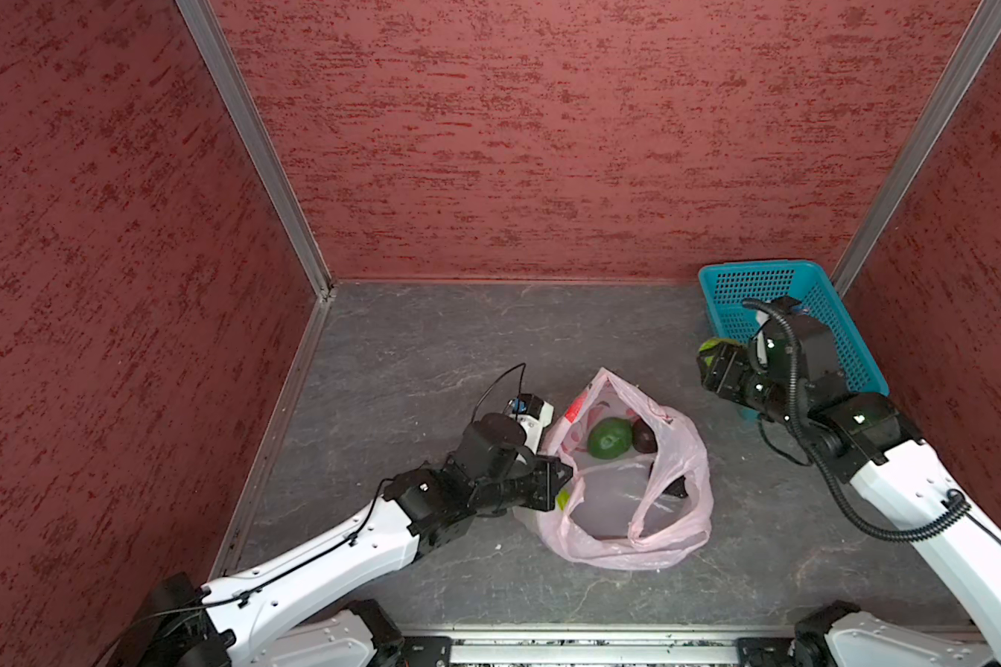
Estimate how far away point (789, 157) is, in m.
1.028
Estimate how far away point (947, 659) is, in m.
0.502
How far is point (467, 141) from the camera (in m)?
0.990
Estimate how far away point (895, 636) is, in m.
0.574
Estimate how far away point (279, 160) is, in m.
1.031
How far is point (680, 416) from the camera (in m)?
0.798
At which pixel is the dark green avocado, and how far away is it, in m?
(609, 438), 0.927 m
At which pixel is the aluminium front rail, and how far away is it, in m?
(588, 665), 0.768 m
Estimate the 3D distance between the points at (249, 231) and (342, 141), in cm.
23.8
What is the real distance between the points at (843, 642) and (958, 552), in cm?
26.1
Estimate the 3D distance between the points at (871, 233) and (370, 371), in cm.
107.8
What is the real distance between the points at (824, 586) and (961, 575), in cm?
42.9
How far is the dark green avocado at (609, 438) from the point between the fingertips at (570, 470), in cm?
16.1
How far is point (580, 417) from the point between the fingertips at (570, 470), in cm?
8.4
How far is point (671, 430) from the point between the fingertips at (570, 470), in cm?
16.0
